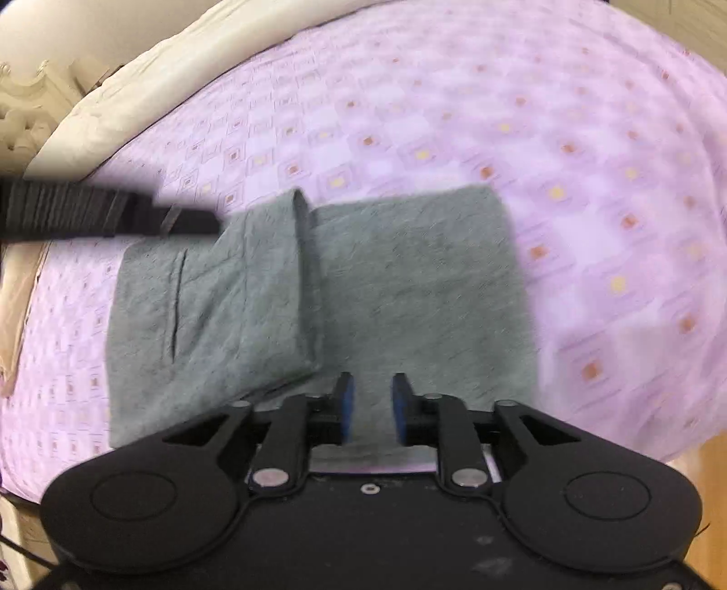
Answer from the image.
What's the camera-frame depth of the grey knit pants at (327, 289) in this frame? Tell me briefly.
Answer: Close to 26.0cm.
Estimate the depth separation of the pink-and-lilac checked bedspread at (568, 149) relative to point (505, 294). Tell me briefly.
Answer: Around 3.7cm deeper.
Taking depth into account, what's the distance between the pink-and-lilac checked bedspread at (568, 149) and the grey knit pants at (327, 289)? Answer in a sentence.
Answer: I get 27.2cm.
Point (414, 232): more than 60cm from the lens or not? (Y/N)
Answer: N.
